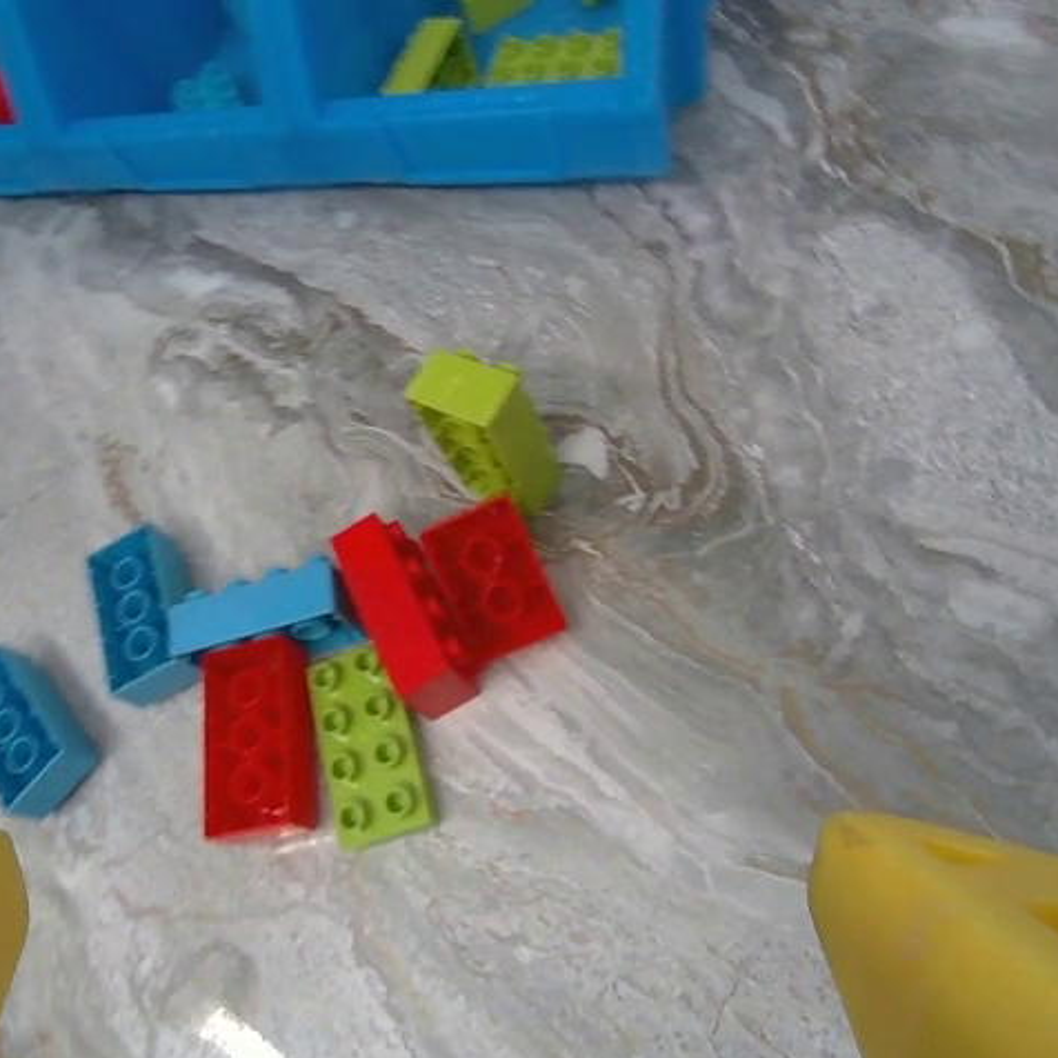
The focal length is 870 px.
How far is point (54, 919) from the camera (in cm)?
31.1
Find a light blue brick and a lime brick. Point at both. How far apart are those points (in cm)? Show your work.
Light blue brick: at (303, 601), depth ≈ 29.0 cm
Lime brick: at (376, 783), depth ≈ 27.7 cm
Gap across the image ≈ 6.2 cm
Depth gap = 29.0 - 27.7 = 1.3 cm
Total distance = √(gap across the image² + depth gap²) = √(6.2² + 1.3²) = 6.3 cm
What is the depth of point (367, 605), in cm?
28.0
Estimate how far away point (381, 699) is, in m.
0.288
